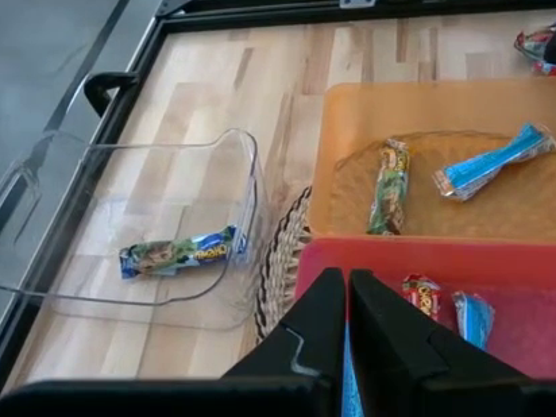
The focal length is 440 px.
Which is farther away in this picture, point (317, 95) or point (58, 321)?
point (317, 95)

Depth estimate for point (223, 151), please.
approximately 0.541 m

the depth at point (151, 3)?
approximately 2.457 m

